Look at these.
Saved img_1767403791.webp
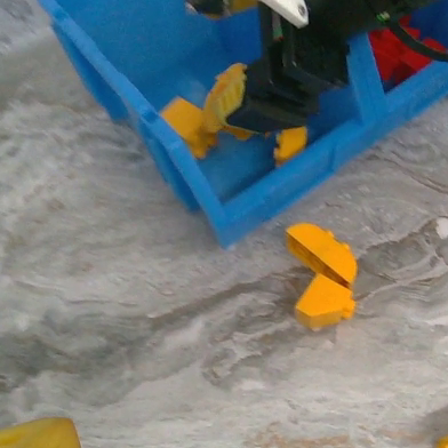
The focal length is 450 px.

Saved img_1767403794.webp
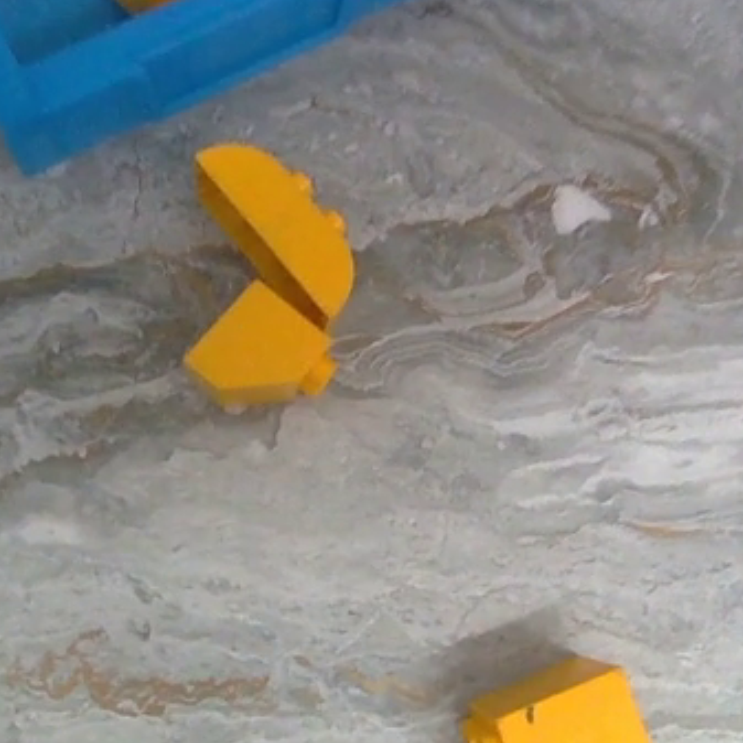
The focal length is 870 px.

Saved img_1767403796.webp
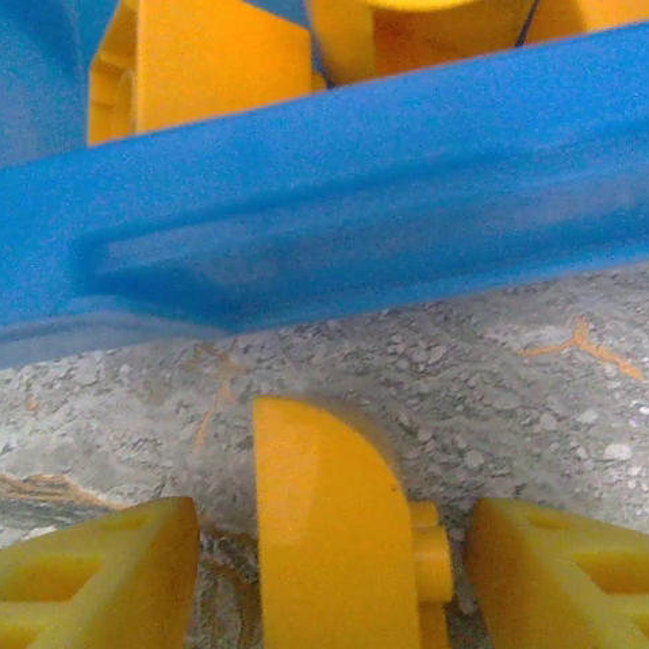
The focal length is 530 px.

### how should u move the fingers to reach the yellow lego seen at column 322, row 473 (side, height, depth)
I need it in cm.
left by 0.2cm, up by 2.9cm, back by 2.0cm

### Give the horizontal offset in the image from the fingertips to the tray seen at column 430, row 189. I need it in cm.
right by 0.8cm

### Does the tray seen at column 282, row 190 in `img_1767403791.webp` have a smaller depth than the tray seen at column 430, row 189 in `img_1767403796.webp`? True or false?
false

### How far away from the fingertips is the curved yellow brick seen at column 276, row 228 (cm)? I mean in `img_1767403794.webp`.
around 17.3cm

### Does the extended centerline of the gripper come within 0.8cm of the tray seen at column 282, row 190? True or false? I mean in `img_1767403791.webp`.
false

